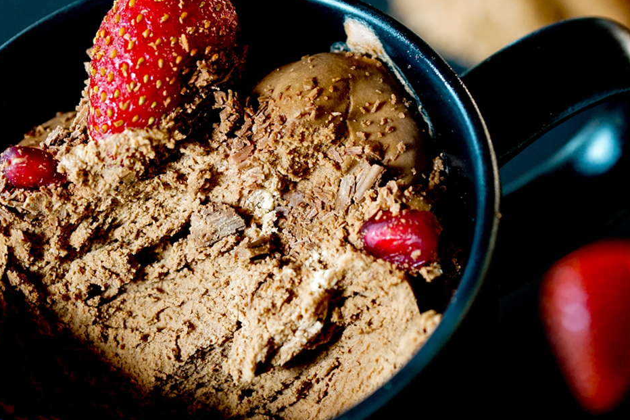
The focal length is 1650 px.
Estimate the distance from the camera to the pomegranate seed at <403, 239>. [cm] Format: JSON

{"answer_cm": 23.8}

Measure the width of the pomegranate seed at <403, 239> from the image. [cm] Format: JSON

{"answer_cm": 0.8}

